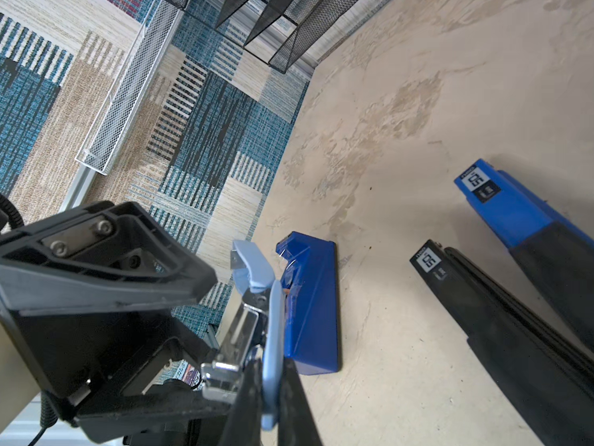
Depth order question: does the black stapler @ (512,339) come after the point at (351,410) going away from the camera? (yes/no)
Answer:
no
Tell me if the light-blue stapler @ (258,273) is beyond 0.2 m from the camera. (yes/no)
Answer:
no
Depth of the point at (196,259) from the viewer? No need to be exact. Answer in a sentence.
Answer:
The point at (196,259) is at a depth of 11 cm.
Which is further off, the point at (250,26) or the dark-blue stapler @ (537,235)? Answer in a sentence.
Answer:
Seen from the camera, of the point at (250,26) and the dark-blue stapler @ (537,235) the further one is the point at (250,26).
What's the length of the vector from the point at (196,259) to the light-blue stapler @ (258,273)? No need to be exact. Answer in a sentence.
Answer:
The real-world distance between the point at (196,259) and the light-blue stapler @ (258,273) is approximately 4 cm.
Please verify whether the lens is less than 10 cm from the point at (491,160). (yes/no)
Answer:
no
